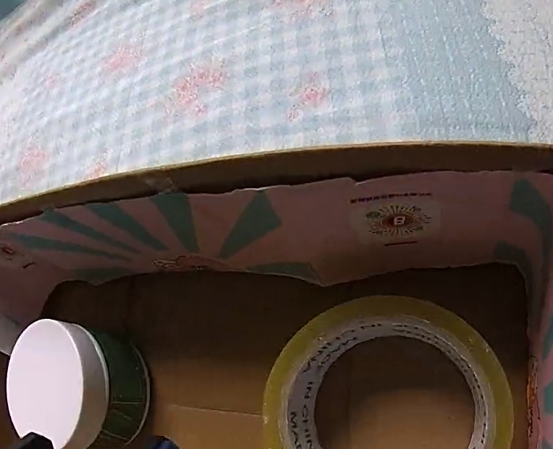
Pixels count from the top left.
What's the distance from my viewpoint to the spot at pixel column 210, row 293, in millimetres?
~236 millimetres

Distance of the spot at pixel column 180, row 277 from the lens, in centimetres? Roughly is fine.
~25 centimetres

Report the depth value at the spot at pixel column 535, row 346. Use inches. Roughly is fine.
~6 inches

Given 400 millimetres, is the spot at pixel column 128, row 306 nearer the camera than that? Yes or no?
yes

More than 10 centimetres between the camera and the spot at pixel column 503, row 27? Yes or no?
yes

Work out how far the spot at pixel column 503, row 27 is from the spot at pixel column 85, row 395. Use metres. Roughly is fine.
~0.31 metres

